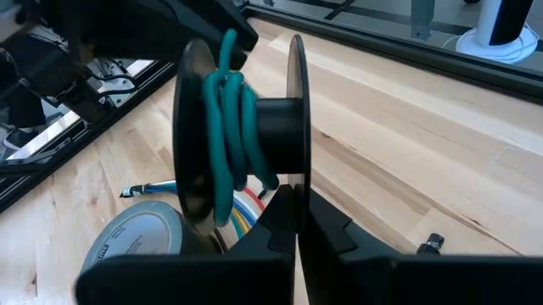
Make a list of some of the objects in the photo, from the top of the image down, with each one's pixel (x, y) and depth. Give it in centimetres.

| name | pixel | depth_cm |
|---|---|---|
| teal rope | [229, 102] | 9.7 |
| colored cable bundle | [243, 217] | 30.0 |
| duct tape roll | [152, 227] | 24.9 |
| small black plastic part | [433, 246] | 21.2 |

